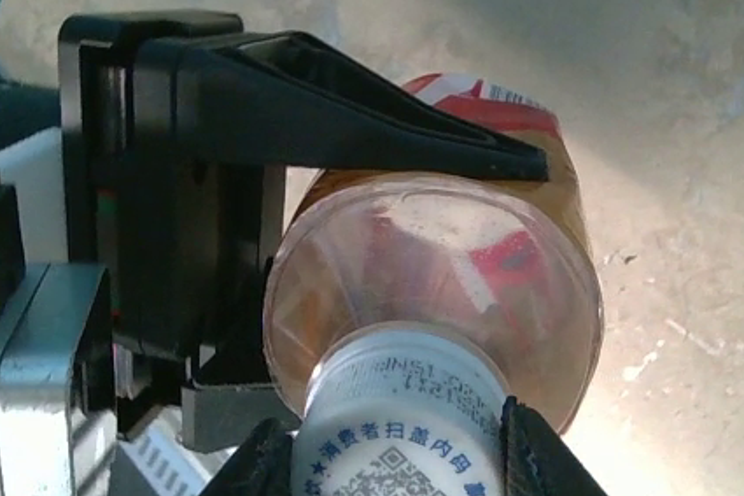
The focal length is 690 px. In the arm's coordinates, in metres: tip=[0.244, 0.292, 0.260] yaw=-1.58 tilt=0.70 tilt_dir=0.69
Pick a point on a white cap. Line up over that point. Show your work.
White cap: pixel (400, 479)
Where the gripper would land: (401, 447)
Offset right in the picture ~ 0.004 m
Offset up in the picture ~ -0.001 m
Picture right, in the arm's axes = (cos(yaw), sin(yaw)) = (cos(-1.58), sin(-1.58)) = (-0.009, -1.000)
Picture up, in the arm's axes = (-sin(yaw), cos(yaw)) = (1.000, -0.009)
Move = offset right * picture right + offset up * picture up = 0.004 * (-0.009, -1.000) + (-0.001) * (1.000, -0.009) = (-0.001, -0.004) m
New position = tip + move = (0.244, 0.292) + (-0.001, -0.004) = (0.243, 0.288) m
Length of the move = sqrt((-0.001)**2 + (-0.004)**2) = 0.004 m
Lined up already (within 0.02 m)? 0.004 < 0.02, so yes
